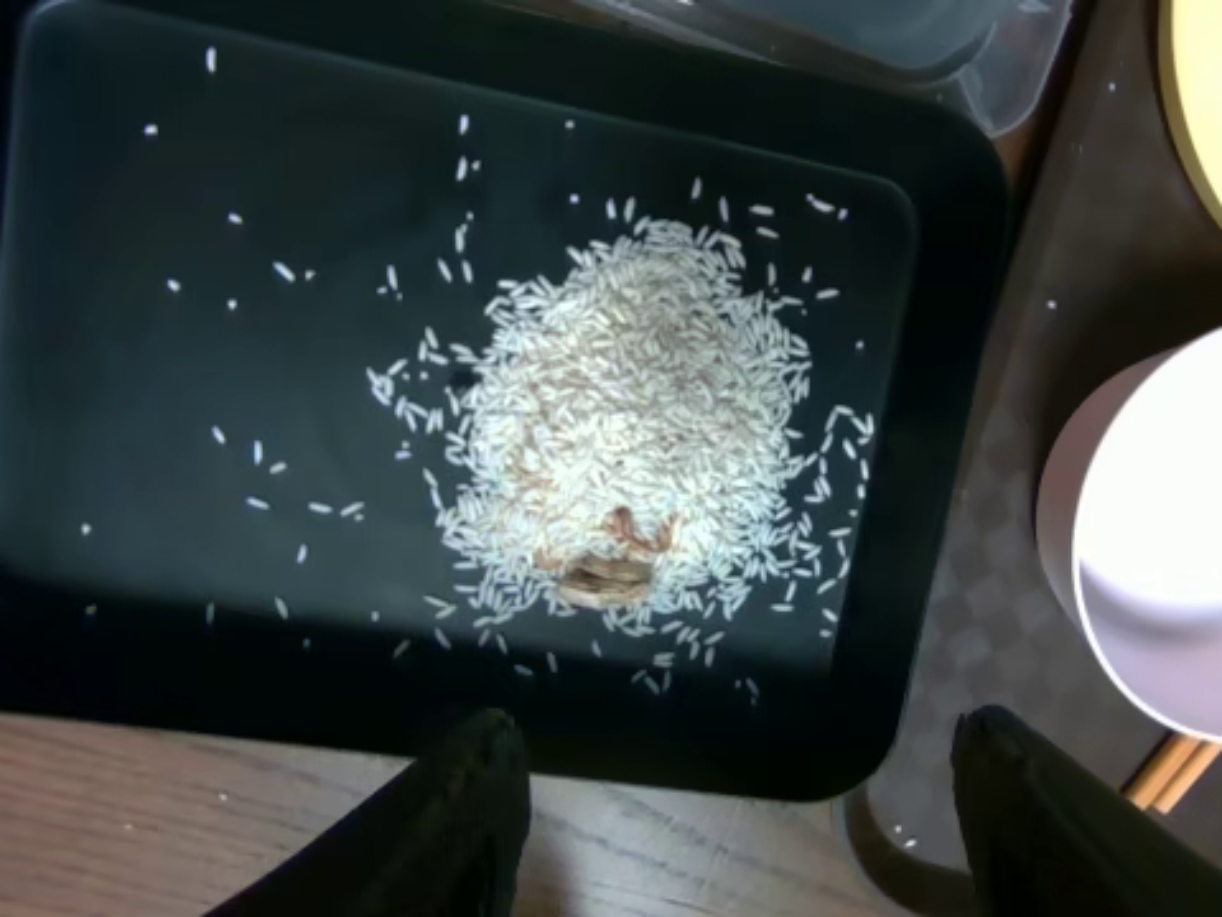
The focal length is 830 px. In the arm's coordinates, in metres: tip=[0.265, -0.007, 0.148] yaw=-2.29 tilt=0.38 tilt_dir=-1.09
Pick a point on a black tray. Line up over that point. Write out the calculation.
Black tray: at (306, 141)
Spot straight below the gripper: (659, 520)
Error right in the image ≈ -0.094 m
Error up in the image ≈ 0.105 m
Image right, in the arm's axes = (cos(yaw), sin(yaw)) = (cos(-2.29), sin(-2.29)) = (-0.659, -0.752)
Image up, in the arm's axes = (-sin(yaw), cos(yaw)) = (0.752, -0.659)
Move = error right * image right + error up * image up = -0.094 * (-0.659, -0.752) + 0.105 * (0.752, -0.659) = (0.141, 0.001) m
Target = tip + move = (0.265, -0.007) + (0.141, 0.001) = (0.406, -0.006) m
Distance to move = sqrt(0.141^2 + 0.001^2) = 0.141 m
Lined up before the move (within 0.02 m)? 0.141 >= 0.02, so no
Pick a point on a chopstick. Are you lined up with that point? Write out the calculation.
Chopstick: at (1182, 760)
Spot straight below the gripper: (659, 520)
Error right in the image ≈ 0.176 m
Error up in the image ≈ -0.085 m
Image right, in the arm's axes = (cos(yaw), sin(yaw)) = (cos(-2.29), sin(-2.29)) = (-0.659, -0.752)
Image up, in the arm's axes = (-sin(yaw), cos(yaw)) = (0.752, -0.659)
Move = error right * image right + error up * image up = 0.176 * (-0.659, -0.752) + (-0.085) * (0.752, -0.659) = (-0.180, -0.076) m
Target = tip + move = (0.265, -0.007) + (-0.180, -0.076) = (0.085, -0.083) m
Distance to move = sqrt((-0.180)^2 + (-0.076)^2) = 0.195 m
Lined up (within 0.02 m)? 0.195 >= 0.02, so no
